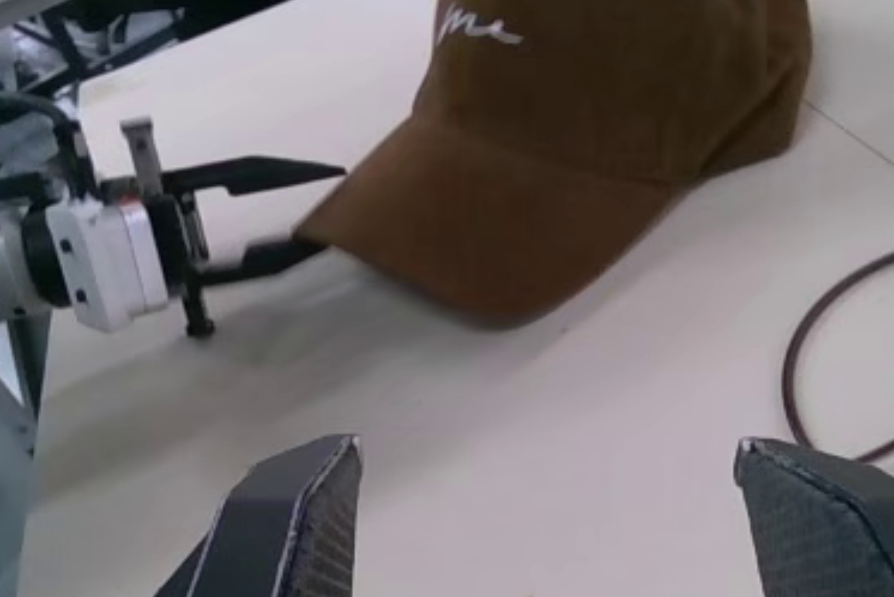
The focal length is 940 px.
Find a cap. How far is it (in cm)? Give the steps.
Position in the image: (621, 32)
Edge pixels: (436, 21), (710, 175)
Apparent span = sqrt((710 - 436)**2 + (175 - 21)**2) = 314 px
True span ~ 15.0 cm
Depth = focal length * true span / apparent span = 940 * 15.0 / 314 = 44.9 cm
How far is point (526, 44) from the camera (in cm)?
41.2
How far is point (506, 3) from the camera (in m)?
0.409
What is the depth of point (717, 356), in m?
0.364
